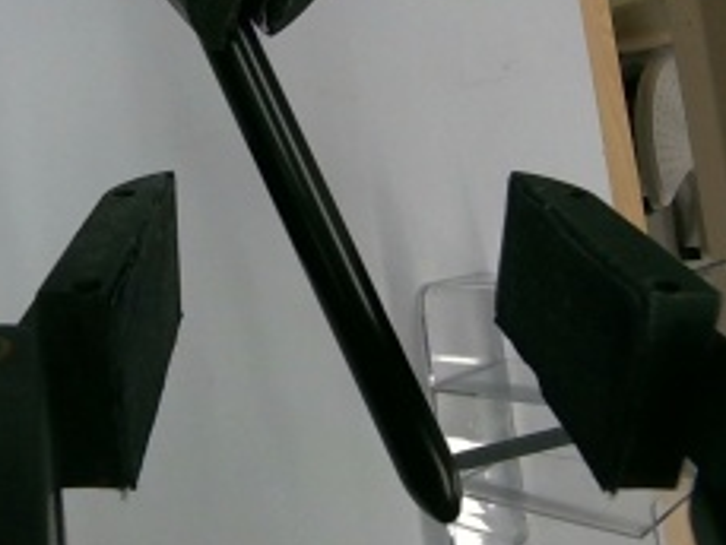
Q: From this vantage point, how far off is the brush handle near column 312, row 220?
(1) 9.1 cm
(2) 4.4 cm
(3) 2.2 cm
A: 1
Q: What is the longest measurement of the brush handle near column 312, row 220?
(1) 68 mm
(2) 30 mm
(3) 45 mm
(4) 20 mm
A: 1
